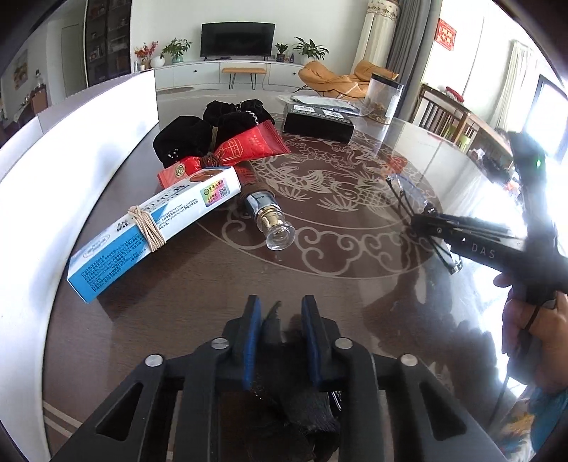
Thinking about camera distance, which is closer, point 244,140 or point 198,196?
point 198,196

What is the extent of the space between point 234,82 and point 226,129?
2603mm

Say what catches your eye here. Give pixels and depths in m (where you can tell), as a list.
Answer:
- dark pouch [279, 330]: 0.126 m
- television [237, 38]
- worktop [355, 256]: 0.168 m

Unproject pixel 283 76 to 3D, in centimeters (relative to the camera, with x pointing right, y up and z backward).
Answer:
(6.3, 203.1, -204.5)

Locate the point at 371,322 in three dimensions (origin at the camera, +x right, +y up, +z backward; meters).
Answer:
(0.065, -0.052, -0.135)

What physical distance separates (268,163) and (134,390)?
0.234 m

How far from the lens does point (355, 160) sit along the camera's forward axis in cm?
26.9

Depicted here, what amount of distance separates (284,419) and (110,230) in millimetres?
161

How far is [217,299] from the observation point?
13.3cm

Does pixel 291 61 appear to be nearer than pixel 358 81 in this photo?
No

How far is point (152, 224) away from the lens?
11.9cm

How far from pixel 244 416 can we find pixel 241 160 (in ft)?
0.640

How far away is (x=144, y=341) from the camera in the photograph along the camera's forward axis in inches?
4.22

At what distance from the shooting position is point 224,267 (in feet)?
0.483

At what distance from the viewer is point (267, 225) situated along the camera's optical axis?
0.145 meters

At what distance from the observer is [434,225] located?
0.164 metres

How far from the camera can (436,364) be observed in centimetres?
11.6

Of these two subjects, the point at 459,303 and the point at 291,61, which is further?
the point at 291,61
